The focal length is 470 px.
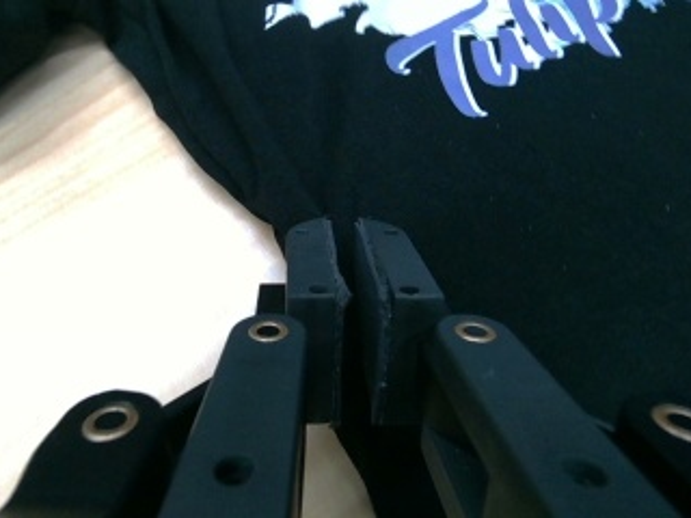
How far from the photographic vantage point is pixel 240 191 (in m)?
0.123

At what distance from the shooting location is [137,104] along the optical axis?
142mm

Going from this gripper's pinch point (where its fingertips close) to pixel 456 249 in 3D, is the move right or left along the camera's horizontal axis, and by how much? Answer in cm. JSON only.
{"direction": "right", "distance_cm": 2.5}

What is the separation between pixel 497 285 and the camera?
10.4cm

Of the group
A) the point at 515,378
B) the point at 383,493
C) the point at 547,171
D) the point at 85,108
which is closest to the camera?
the point at 515,378

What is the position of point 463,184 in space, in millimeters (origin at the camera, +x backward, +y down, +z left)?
(-114, -18, -28)

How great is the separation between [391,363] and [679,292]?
0.066m

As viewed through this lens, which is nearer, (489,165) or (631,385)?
(631,385)

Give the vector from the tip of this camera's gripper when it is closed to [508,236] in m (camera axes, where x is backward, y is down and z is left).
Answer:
(0.006, -0.013, -0.037)

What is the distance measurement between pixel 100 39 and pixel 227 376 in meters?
0.151

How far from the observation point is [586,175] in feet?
0.384

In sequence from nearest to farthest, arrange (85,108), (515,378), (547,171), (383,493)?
(515,378) → (383,493) → (547,171) → (85,108)

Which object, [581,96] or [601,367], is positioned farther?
[581,96]

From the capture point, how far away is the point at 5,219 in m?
0.123

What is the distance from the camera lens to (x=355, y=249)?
0.340 feet

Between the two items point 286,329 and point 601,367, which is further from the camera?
point 601,367

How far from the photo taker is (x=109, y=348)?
0.107 m

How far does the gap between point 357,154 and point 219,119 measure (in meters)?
0.041

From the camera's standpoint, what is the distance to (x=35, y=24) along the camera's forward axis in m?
0.137

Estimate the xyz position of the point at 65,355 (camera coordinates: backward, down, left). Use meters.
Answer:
(-0.106, 0.023, 0.067)

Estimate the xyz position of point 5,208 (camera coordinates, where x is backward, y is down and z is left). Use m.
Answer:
(-0.125, -0.015, 0.097)

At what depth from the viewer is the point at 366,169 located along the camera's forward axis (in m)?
0.118

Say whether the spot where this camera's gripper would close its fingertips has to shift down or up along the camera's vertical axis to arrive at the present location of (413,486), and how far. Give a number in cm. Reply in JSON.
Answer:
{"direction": "down", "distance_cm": 3.3}

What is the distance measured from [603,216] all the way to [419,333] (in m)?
0.059

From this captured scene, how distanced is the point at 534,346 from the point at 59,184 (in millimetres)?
131

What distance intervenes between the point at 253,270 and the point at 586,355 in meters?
0.075

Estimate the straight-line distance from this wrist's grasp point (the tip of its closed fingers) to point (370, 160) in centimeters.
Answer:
3.3
